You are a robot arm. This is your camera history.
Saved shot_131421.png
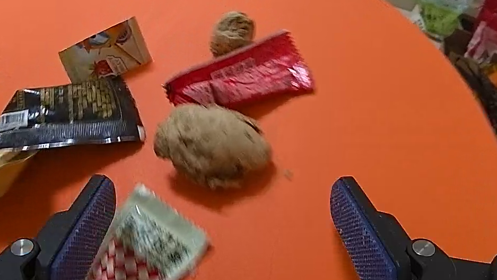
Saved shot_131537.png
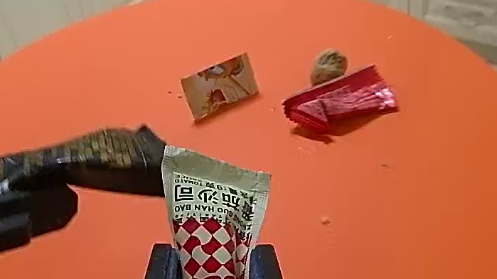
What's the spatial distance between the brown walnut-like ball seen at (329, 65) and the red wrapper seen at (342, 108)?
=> roughly 3.7 centimetres
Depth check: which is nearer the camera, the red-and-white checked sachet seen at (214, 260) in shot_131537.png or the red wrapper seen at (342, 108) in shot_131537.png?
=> the red-and-white checked sachet
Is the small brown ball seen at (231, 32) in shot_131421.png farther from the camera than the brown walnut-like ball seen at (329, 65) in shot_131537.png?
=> no
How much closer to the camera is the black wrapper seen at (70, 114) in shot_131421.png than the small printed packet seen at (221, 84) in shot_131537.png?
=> 14.3 centimetres
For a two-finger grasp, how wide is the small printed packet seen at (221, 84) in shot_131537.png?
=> roughly 3.0 centimetres
